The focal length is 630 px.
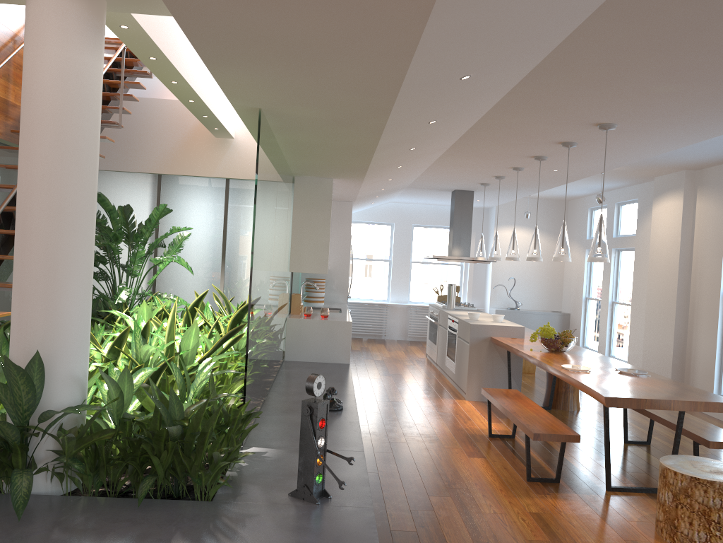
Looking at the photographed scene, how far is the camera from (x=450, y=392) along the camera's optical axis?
7172 mm

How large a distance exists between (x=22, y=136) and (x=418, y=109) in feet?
6.56

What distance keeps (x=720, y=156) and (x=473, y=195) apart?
3.31m

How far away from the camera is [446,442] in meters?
5.15

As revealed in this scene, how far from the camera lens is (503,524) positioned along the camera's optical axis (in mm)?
3570

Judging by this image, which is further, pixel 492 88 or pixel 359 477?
pixel 492 88

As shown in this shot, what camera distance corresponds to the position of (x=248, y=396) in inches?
145

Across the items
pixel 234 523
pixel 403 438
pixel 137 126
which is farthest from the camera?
pixel 137 126

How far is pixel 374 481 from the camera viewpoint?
13.6 feet

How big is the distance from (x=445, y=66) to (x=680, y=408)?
2.61 m

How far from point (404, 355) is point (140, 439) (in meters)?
7.13

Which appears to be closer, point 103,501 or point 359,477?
point 103,501

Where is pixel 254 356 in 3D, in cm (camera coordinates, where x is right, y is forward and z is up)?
(-66, 385, -52)

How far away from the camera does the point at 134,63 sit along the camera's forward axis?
20.9 feet

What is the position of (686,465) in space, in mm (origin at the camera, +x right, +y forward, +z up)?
(1842, 3547, -1098)

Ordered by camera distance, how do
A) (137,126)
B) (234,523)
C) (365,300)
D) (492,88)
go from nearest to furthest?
(234,523) → (492,88) → (137,126) → (365,300)

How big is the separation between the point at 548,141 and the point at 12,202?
4206 mm

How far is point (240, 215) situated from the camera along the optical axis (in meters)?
7.05

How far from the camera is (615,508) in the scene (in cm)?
390

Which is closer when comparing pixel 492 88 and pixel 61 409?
pixel 61 409

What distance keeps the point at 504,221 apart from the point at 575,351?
17.8 feet

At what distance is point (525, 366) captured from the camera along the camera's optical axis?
873 cm

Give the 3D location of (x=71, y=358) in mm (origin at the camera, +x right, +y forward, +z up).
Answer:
(-1287, 2781, -384)
